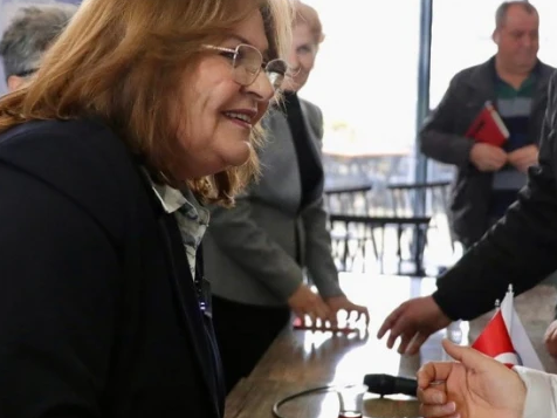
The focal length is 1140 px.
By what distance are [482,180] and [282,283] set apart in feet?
7.31

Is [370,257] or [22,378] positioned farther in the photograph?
[370,257]

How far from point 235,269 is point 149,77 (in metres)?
1.84

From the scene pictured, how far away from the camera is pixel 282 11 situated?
168 centimetres

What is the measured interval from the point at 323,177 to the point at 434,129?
81.0 inches

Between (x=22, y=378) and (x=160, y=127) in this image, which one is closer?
(x=22, y=378)

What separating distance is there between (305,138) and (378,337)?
0.86 metres

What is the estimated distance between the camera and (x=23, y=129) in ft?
4.47

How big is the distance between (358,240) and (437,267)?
118 cm

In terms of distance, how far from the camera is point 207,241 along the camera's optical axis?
10.7 feet

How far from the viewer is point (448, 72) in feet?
28.0

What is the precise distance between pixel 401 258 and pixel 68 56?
248 inches

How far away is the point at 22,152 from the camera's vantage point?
1303 millimetres

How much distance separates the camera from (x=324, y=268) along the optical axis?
11.1 feet

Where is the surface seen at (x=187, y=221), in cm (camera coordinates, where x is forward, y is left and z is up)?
(160, 13, -2)

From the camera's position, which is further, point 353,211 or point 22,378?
point 353,211

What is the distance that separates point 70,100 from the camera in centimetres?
147

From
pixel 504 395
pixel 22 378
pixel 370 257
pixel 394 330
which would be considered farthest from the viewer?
pixel 370 257

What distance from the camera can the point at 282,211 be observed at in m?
3.38

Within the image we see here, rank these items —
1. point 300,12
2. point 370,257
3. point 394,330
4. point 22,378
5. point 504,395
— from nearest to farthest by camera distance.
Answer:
point 22,378 < point 504,395 < point 394,330 < point 300,12 < point 370,257

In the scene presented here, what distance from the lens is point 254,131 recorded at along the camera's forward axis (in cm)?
186

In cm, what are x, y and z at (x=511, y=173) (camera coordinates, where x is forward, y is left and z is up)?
(518, -107, 16)

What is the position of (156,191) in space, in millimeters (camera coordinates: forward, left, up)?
(1498, 158, 23)
